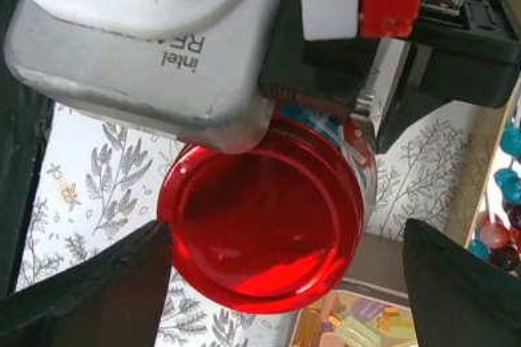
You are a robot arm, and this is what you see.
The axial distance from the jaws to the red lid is 0.7 centimetres.
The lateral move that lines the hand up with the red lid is 0.6 centimetres to the left.
